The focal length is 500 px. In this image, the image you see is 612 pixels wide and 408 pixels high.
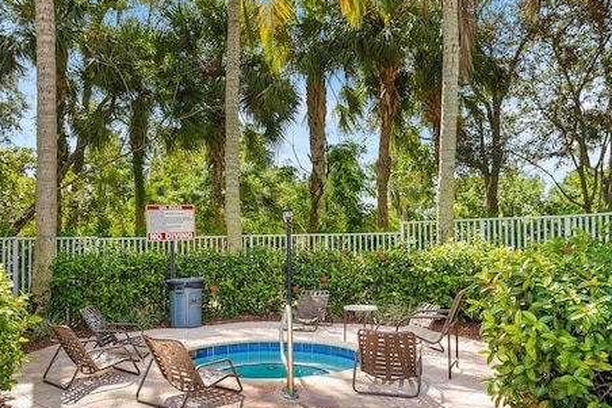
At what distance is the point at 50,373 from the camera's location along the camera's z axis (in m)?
5.65

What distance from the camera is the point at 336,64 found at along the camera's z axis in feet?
43.5

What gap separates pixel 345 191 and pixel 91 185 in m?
9.04

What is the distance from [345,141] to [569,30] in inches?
272

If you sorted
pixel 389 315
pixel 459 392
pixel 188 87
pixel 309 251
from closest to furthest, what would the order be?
1. pixel 459 392
2. pixel 389 315
3. pixel 309 251
4. pixel 188 87

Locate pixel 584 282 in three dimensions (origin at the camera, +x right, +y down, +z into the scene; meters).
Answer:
(2.15, 0.62, 4.03)

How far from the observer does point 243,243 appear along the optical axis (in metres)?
10.7

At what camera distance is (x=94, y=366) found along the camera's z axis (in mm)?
4973

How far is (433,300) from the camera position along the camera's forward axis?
29.1ft

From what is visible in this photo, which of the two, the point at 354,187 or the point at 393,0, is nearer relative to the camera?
the point at 393,0

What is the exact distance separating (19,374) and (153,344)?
7.31 feet

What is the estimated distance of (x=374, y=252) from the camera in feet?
32.0

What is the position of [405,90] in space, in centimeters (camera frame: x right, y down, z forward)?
(276, -316, 1445)

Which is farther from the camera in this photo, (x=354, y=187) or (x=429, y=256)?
(x=354, y=187)

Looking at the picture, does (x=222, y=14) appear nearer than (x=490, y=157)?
Yes

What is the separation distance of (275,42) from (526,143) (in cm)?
982

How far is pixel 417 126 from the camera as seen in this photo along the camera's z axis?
18038 mm

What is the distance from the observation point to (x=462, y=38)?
10.6 metres

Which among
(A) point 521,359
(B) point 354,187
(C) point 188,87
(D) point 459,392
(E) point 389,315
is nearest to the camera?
(A) point 521,359

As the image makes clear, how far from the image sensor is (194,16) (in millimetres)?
13849

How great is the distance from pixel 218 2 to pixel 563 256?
11.9m

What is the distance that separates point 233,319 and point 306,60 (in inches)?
274

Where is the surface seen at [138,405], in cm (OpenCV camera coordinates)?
(-154, 186, 447)
